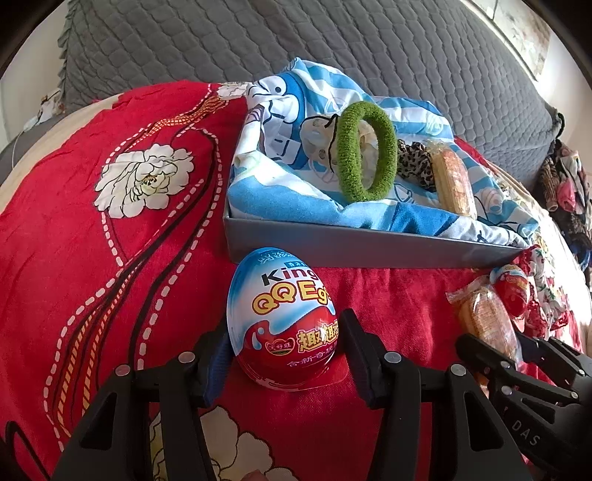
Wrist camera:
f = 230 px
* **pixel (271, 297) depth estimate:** 8.8 centimetres
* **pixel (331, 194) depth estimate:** 18.1 centimetres
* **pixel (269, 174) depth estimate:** 11.4 centimetres
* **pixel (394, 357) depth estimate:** 7.3 centimetres
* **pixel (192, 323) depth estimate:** 10.7 centimetres
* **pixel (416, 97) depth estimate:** 44.2 centimetres
